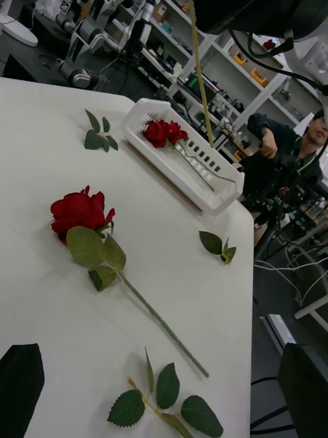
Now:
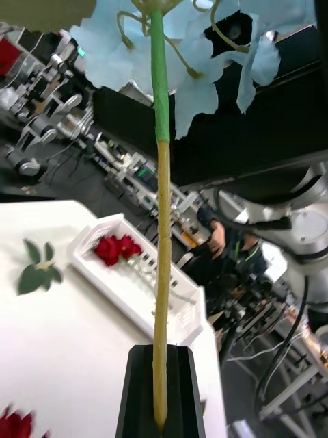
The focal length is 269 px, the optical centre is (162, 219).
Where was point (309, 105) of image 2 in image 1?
out of view
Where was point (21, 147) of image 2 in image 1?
[71, 57]
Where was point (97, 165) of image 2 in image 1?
[146, 81]
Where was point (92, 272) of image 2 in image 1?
[142, 144]
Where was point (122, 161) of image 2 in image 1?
[172, 71]
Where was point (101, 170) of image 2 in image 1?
[151, 86]
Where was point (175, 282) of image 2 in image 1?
[218, 168]
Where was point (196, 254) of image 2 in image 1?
[245, 164]
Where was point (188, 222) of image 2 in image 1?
[240, 135]
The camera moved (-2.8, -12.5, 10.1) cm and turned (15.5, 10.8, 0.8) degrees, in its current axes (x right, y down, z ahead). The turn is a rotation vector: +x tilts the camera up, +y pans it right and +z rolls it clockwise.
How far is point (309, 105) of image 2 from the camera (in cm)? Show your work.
Match in image 1: out of view, so can't triangulate
Depth by eye ≈ 13.0 cm
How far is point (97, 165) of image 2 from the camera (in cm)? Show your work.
Match in image 1: (146, 81)
Lens distortion: small
With the camera's turn undone = (146, 81) rotated by (-15.5, -10.8, -0.8) degrees = (96, 162)
Disparity in y = 162 − 165 = -3 px, too small to triangulate
Depth by eye ≈ 573.1 cm
